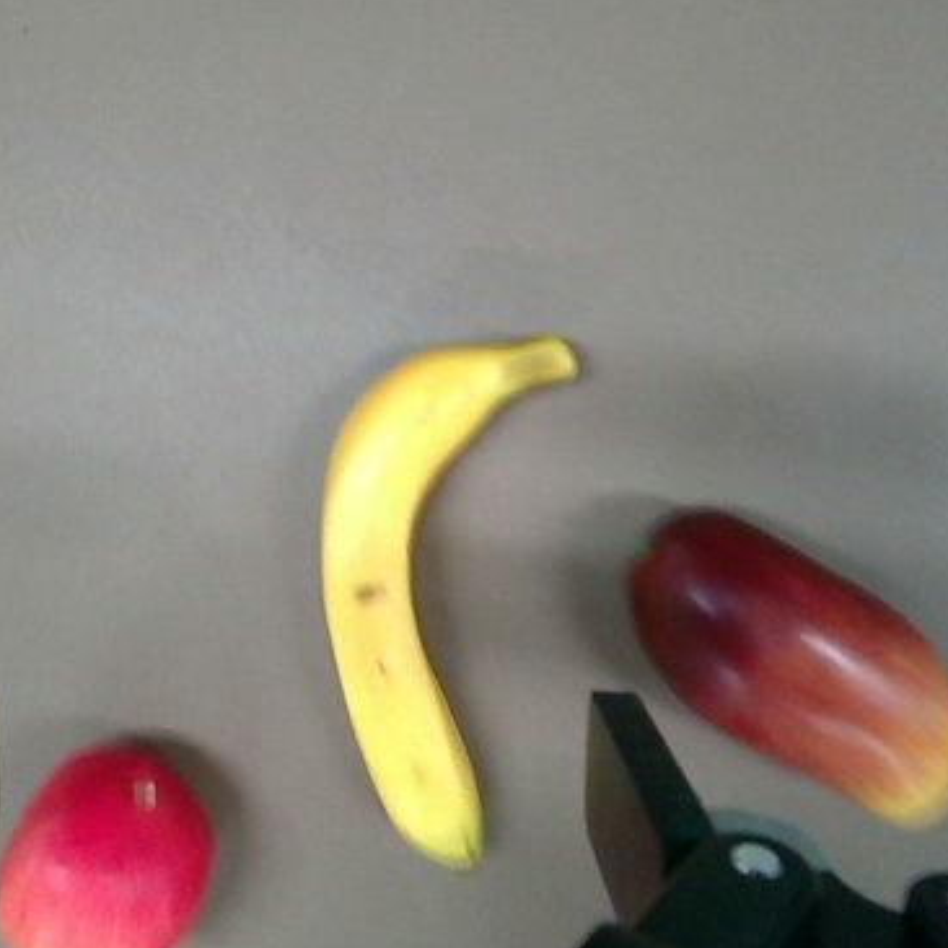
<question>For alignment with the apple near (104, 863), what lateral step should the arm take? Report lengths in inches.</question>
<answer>2.9 in left</answer>
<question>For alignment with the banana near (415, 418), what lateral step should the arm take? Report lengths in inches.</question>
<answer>1.2 in right</answer>
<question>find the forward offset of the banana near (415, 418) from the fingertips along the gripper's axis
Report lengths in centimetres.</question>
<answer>around 18.7 cm</answer>
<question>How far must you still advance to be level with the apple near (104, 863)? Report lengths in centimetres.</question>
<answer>around 16.4 cm</answer>
